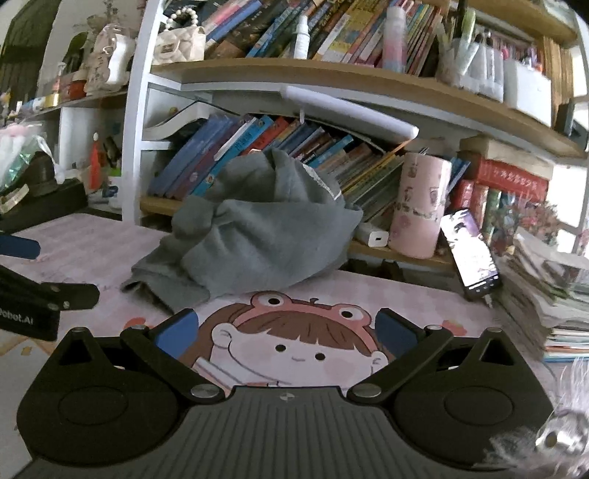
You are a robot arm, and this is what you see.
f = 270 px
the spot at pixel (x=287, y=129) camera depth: 483 millimetres
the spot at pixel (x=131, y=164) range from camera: 476 millimetres
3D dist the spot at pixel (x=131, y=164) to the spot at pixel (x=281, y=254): 383 millimetres
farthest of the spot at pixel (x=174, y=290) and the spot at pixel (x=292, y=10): the spot at pixel (x=292, y=10)
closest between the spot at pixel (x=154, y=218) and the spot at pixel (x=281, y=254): the spot at pixel (x=281, y=254)
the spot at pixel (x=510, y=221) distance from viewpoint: 388 millimetres
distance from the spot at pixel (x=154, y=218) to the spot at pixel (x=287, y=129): 348 millimetres
